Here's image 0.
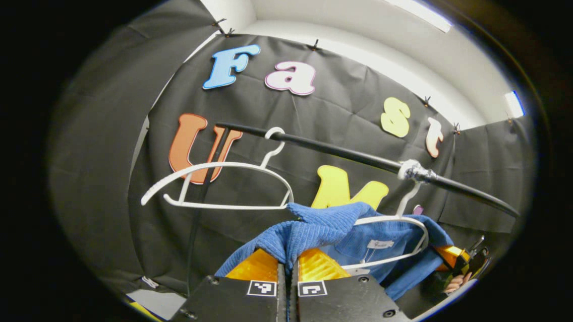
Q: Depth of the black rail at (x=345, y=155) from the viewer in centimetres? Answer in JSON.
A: {"value_cm": 21.0}
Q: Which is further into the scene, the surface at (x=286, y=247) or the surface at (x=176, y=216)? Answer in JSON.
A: {"value": "surface at (x=176, y=216)"}
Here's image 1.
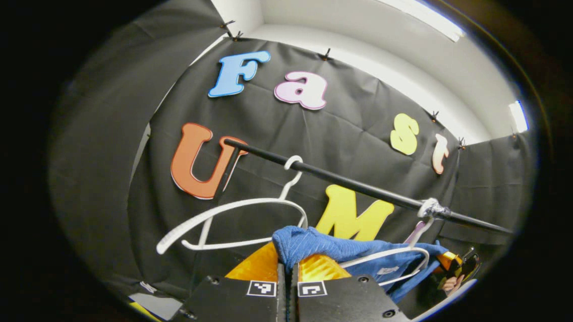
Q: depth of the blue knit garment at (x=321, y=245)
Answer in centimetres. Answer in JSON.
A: {"value_cm": 11.1}
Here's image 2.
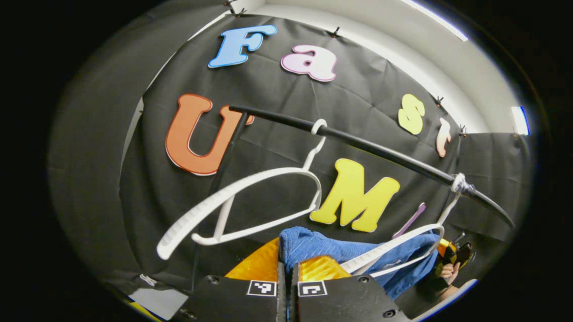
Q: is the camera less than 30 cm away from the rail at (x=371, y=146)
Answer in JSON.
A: {"value": true}
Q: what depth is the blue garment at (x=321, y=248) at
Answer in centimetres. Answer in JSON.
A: {"value_cm": 10.9}
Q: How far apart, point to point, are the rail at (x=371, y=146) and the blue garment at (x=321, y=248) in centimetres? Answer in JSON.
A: {"value_cm": 14.8}
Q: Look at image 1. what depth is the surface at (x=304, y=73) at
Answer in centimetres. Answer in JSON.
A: {"value_cm": 61.8}
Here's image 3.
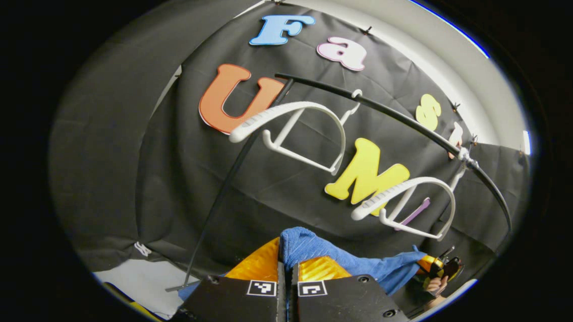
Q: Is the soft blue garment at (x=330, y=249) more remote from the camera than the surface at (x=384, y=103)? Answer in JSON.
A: {"value": false}
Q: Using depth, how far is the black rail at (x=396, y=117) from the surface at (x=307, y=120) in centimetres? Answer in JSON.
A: {"value_cm": 33.9}
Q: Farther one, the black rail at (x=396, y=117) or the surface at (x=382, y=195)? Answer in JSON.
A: {"value": "black rail at (x=396, y=117)"}
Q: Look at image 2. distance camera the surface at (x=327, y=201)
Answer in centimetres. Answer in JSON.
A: {"value_cm": 51.2}
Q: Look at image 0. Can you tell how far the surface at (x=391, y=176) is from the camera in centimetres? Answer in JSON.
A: {"value_cm": 57.3}
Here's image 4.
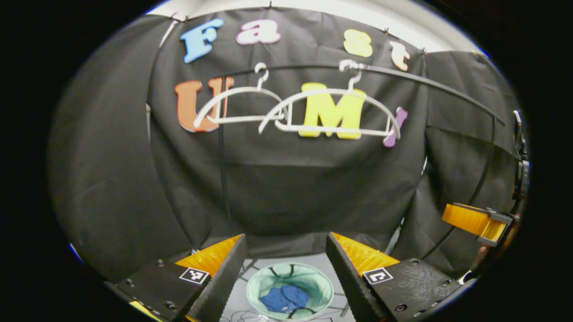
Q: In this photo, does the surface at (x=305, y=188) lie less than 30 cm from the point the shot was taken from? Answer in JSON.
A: {"value": false}
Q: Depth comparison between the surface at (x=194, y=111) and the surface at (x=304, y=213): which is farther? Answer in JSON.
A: {"value": "surface at (x=304, y=213)"}
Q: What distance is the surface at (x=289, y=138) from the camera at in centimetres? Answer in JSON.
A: {"value_cm": 70.9}
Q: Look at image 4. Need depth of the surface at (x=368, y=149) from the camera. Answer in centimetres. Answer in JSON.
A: {"value_cm": 74.5}
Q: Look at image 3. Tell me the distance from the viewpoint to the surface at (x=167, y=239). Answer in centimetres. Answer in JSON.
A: {"value_cm": 64.1}
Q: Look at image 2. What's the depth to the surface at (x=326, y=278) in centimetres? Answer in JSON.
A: {"value_cm": 6.9}
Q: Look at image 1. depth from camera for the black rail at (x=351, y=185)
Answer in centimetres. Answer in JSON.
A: {"value_cm": 20.4}
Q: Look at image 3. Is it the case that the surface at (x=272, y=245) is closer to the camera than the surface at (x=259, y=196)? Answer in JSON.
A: {"value": true}
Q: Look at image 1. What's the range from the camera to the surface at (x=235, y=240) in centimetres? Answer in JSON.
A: {"value_cm": 49.0}
